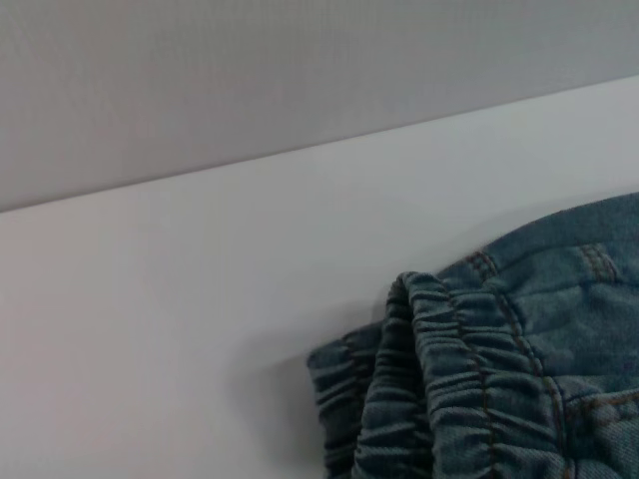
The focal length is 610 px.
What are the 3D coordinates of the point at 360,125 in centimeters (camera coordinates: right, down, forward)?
(2.7, -6.6, 33.8)

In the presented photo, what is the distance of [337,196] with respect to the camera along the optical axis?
1.052 ft

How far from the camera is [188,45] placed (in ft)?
0.87

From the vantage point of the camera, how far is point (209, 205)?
31.9 centimetres

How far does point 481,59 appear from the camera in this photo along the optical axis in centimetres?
32.2

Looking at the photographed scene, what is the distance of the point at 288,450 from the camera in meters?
0.24

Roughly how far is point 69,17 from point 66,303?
12.8 centimetres

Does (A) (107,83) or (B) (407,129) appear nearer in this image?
(A) (107,83)

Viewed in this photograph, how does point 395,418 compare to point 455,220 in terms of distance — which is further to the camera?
point 455,220

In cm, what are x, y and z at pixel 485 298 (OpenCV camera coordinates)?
(7.1, 2.3, 25.1)

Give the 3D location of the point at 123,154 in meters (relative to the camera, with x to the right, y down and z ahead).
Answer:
(-0.095, -0.045, 0.309)

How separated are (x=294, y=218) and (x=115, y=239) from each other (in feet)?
0.30

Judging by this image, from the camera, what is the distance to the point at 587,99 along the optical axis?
35.8 cm

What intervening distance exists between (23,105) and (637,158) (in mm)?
307

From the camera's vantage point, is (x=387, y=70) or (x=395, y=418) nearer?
(x=395, y=418)

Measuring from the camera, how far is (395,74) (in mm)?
313

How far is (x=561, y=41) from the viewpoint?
329 mm

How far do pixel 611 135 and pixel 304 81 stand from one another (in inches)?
6.91

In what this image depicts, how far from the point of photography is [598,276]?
263 mm

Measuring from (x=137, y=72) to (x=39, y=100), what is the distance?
4.4 centimetres

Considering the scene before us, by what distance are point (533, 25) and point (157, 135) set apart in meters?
0.20
